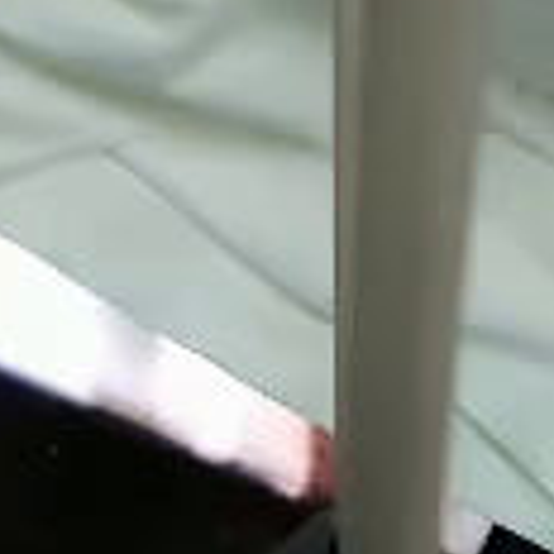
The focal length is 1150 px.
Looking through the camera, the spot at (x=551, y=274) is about 41.7cm away.
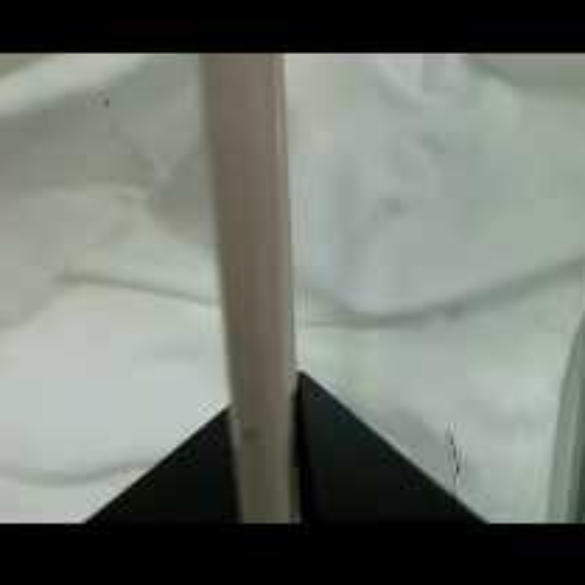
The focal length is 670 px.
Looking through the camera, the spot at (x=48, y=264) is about 27.6cm away.
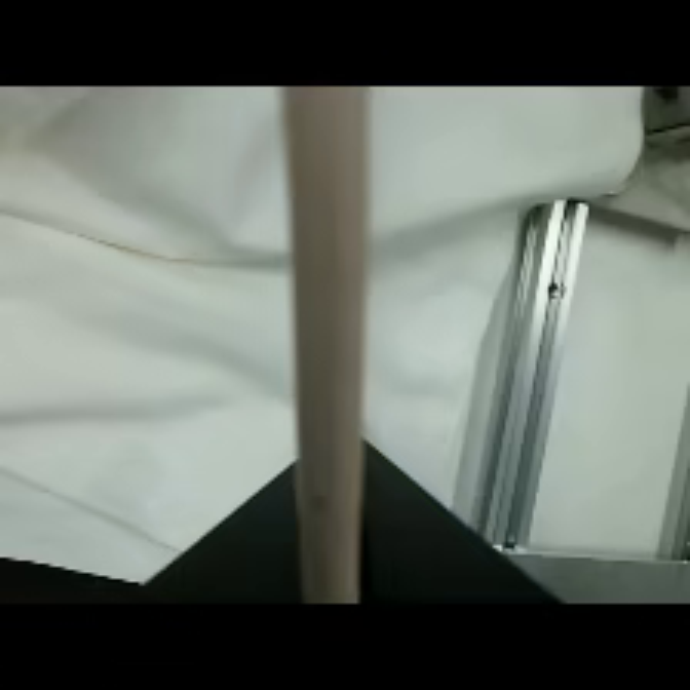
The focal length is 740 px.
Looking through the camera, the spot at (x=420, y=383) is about 32.0cm away.
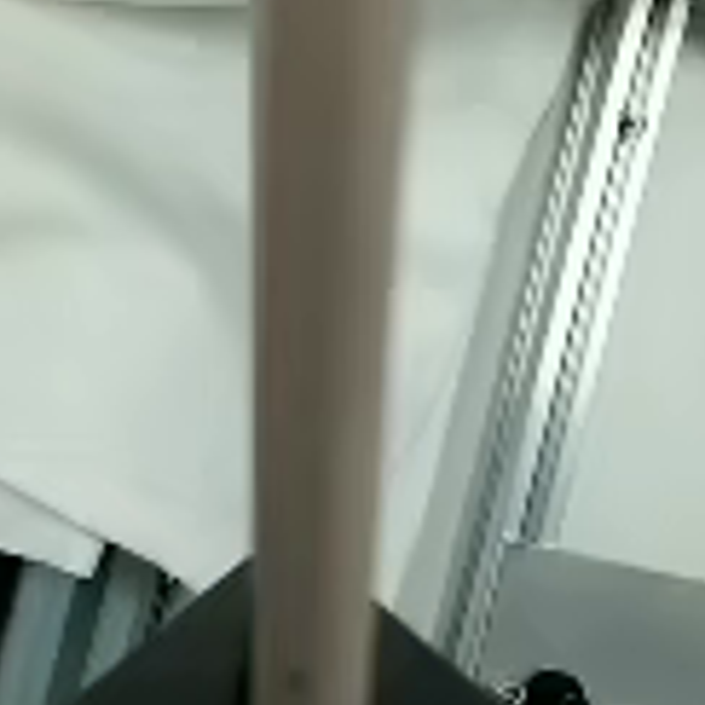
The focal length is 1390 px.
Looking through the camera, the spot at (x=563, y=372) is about 38.7cm away.
